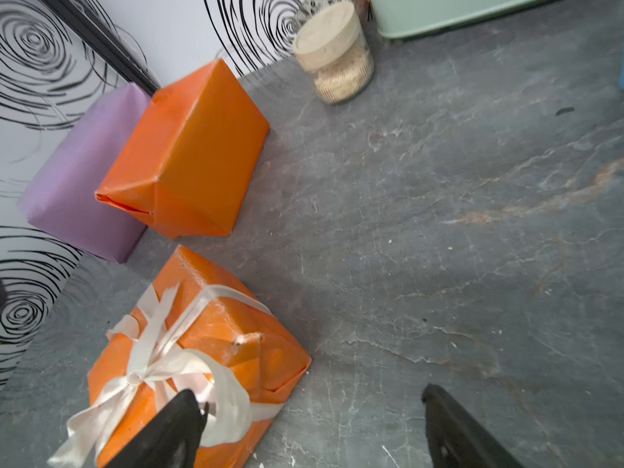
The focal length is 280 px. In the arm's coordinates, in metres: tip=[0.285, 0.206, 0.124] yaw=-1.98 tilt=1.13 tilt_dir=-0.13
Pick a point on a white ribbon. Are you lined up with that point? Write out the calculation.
White ribbon: at (158, 362)
Spot straight below the gripper: (403, 420)
Gap right in the picture ≈ -0.134 m
Gap up in the picture ≈ 0.030 m
Picture right, in the arm's axes = (cos(yaw), sin(yaw)) = (cos(-1.98), sin(-1.98)) = (-0.398, -0.917)
Picture up, in the arm's axes = (-sin(yaw), cos(yaw)) = (0.917, -0.398)
Move = gap right · picture right + gap up · picture up = -0.134 · (-0.398, -0.917) + 0.030 · (0.917, -0.398) = (0.081, 0.111) m
Goal = tip + move = (0.285, 0.206) + (0.081, 0.111) = (0.366, 0.317) m
Distance to move = √(0.081² + 0.111²) = 0.137 m
Lined up (within 0.02 m)? 0.137 ≥ 0.02, so no
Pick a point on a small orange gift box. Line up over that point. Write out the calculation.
Small orange gift box: at (177, 179)
Spot straight below the gripper: (403, 420)
Gap right in the picture ≈ -0.174 m
Gap up in the picture ≈ 0.202 m
Picture right, in the arm's axes = (cos(yaw), sin(yaw)) = (cos(-1.98), sin(-1.98)) = (-0.398, -0.917)
Picture up, in the arm's axes = (-sin(yaw), cos(yaw)) = (0.917, -0.398)
Move = gap right · picture right + gap up · picture up = -0.174 · (-0.398, -0.917) + 0.202 · (0.917, -0.398) = (0.254, 0.079) m
Goal = tip + move = (0.285, 0.206) + (0.254, 0.079) = (0.539, 0.285) m
Distance to move = √(0.254² + 0.079²) = 0.266 m
Lined up to begin with (within 0.02 m)? 0.266 ≥ 0.02, so no
